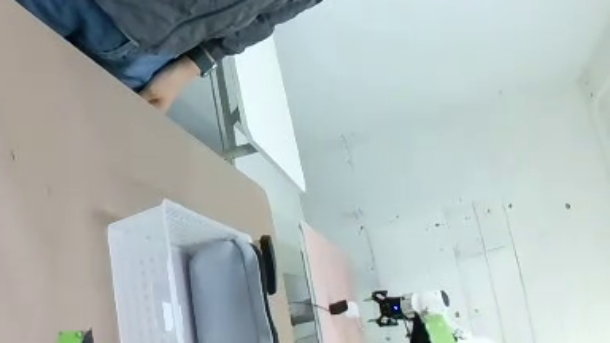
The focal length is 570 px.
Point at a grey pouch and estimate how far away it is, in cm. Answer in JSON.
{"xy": [232, 275], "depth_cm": 72.1}
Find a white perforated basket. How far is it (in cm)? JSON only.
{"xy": [151, 243], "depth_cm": 57.2}
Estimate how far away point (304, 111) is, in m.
3.75
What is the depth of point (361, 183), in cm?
384.5
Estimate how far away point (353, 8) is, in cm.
288.2
